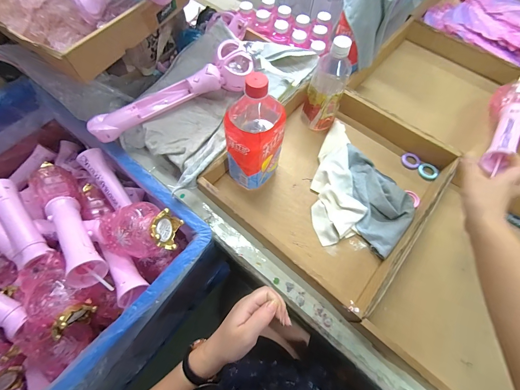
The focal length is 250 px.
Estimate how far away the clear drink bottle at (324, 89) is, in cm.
49.2
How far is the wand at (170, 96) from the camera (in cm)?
49.7
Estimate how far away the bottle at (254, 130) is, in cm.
40.7
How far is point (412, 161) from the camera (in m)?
0.53
